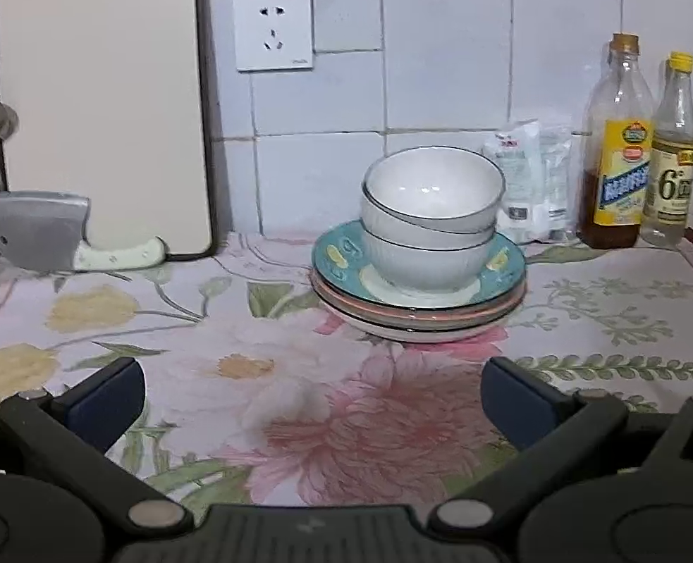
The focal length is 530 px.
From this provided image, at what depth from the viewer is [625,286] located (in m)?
0.517

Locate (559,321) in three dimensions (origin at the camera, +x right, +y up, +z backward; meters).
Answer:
(0.199, -0.040, -0.464)

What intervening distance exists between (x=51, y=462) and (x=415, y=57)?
22.54 inches

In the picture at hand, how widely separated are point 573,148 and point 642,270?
17.5 centimetres

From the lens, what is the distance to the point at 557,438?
83 millimetres

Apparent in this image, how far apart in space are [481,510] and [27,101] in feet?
2.117

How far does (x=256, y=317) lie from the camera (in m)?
0.486

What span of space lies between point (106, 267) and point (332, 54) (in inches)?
13.83

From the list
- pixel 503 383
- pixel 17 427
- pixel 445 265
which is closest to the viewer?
pixel 17 427

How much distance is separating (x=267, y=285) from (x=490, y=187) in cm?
24.2

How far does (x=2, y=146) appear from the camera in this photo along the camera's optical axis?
53.2 centimetres

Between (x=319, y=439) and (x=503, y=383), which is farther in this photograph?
(x=319, y=439)

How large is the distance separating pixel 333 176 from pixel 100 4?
1.123ft

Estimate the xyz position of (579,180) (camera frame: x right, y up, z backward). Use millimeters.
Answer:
(300, 124, -622)

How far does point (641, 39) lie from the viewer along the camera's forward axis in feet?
1.775

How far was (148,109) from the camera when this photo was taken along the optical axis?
20.82 inches

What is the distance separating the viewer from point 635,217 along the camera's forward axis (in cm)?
58.6

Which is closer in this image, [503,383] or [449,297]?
[503,383]

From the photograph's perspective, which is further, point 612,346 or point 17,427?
point 612,346

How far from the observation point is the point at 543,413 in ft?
0.369

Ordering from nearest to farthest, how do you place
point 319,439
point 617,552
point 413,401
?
point 617,552
point 319,439
point 413,401

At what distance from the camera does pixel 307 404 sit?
0.380 metres

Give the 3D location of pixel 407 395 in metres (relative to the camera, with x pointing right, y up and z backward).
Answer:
(0.046, -0.085, -0.386)
